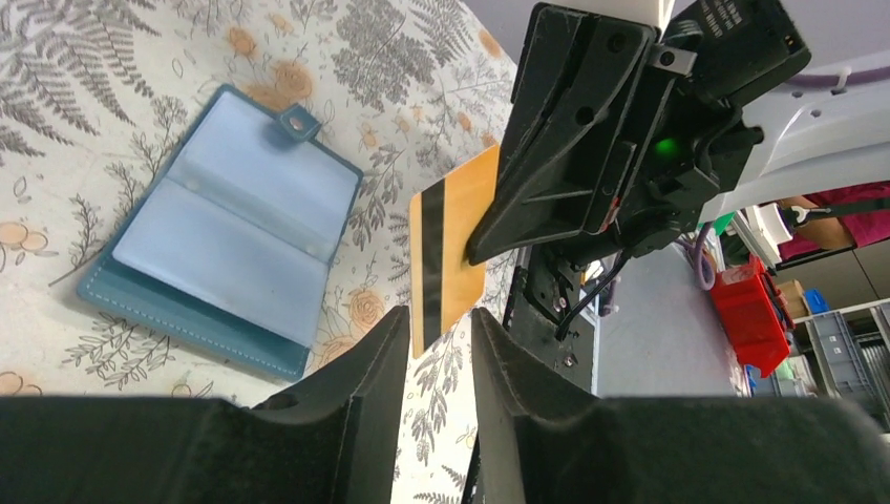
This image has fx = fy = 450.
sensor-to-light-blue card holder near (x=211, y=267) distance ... 21 cm
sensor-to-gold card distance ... 17 cm
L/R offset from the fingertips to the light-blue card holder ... left 11 cm
